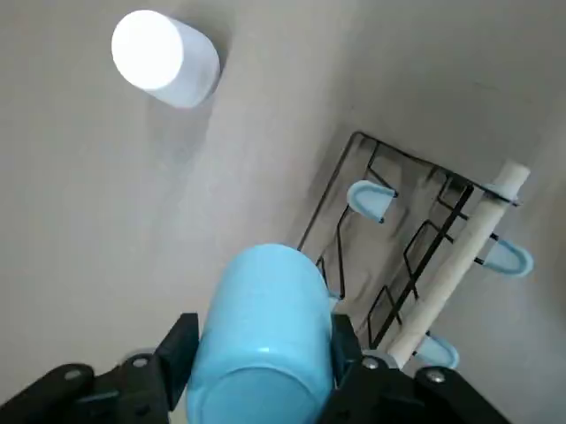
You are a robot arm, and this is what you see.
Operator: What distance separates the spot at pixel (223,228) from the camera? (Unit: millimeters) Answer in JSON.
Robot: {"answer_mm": 375}
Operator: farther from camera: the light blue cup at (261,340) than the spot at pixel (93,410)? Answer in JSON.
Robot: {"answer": true}
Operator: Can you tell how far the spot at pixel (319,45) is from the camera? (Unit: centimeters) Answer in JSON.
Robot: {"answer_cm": 32.8}
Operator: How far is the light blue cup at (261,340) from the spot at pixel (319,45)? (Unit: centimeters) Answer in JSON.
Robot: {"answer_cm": 29.8}
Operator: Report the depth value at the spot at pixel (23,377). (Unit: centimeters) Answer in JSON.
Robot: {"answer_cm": 43.4}
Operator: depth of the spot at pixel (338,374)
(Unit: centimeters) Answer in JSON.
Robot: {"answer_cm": 12.2}
